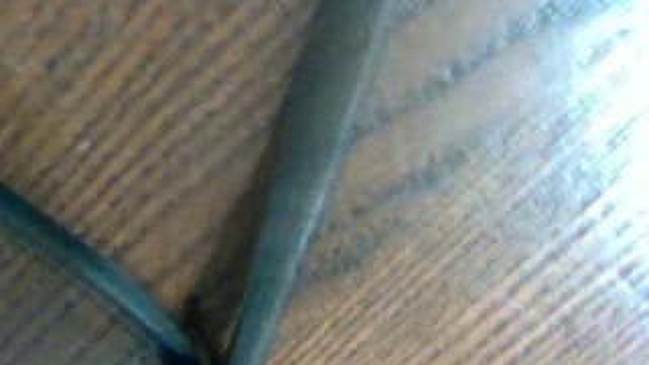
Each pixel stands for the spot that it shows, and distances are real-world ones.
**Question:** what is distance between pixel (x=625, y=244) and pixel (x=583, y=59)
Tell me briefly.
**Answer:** approx 1 inch

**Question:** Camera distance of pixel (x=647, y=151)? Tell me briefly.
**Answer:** Approximately 4 inches.

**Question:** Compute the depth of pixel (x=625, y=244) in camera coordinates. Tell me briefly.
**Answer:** Maybe 4 inches.

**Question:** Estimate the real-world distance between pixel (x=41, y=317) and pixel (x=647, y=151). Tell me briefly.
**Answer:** approx 3 inches

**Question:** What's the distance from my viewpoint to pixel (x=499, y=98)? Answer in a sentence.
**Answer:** It's roughly 4 inches from the lens.

